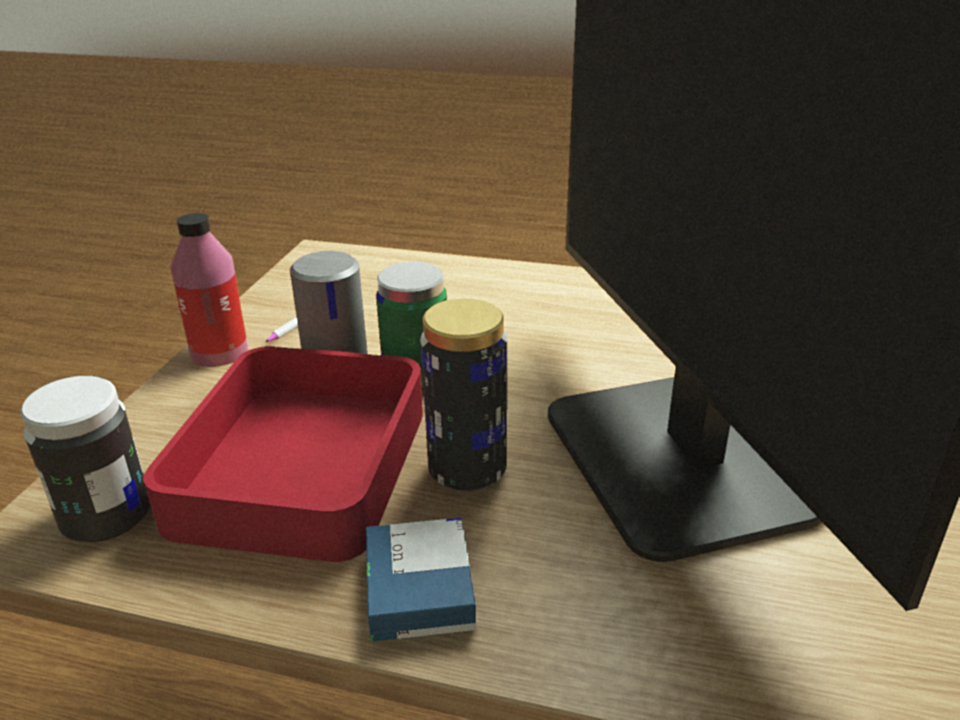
Please tell me whether the spot at pixel x=121, y=290 or the monitor at x=773, y=272 is farther from the camera. Answer in a sentence. I think the spot at pixel x=121, y=290.
Between the spot at pixel x=159, y=460 and the can at x=329, y=302, which is further from where the shot was taken? Answer in a sentence. I think the can at x=329, y=302.
For this image, determine the depth of the bin at x=289, y=453. In inches, please. Tell me briefly. Close to 29.0 inches.
